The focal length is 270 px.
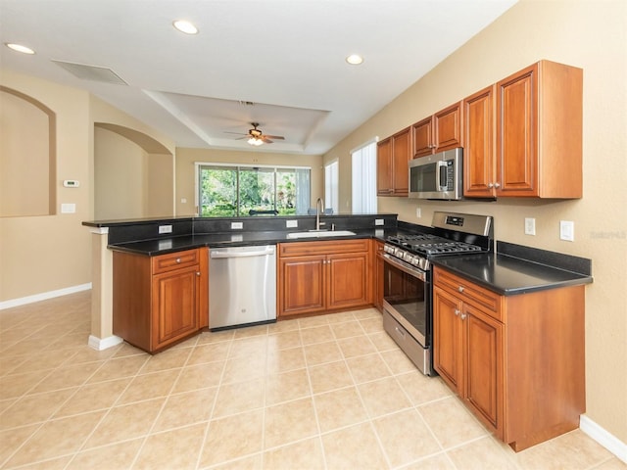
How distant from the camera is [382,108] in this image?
385cm

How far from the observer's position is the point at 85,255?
152 inches

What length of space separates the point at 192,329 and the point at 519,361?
2.48m

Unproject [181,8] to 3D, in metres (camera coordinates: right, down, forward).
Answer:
(-0.94, -1.62, 1.92)

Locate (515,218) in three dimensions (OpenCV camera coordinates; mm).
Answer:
(1441, -115, 1912)

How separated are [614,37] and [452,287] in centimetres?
149

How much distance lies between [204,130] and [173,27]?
411cm

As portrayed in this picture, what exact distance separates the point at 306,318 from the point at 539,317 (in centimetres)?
210

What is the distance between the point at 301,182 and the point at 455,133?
6.24 m

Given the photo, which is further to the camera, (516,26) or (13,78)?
(13,78)

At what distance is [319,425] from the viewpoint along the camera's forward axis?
1.54 meters

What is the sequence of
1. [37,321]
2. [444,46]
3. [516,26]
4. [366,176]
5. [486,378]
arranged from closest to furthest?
[486,378] → [516,26] → [444,46] → [37,321] → [366,176]

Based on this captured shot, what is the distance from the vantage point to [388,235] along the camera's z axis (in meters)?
3.04

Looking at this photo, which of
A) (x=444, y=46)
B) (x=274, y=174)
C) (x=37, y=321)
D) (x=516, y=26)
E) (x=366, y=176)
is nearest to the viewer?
(x=516, y=26)

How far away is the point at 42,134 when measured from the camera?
11.5ft

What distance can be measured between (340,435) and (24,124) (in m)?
4.97

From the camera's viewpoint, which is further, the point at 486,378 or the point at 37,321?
the point at 37,321

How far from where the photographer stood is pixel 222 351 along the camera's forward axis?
7.65 ft

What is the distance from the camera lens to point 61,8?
1.98m

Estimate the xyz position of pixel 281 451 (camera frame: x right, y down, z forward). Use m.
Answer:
(-0.16, 1.11, 1.37)

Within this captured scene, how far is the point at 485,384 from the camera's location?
1.43 metres

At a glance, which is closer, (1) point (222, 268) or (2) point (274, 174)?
(1) point (222, 268)

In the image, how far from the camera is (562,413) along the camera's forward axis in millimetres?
1427
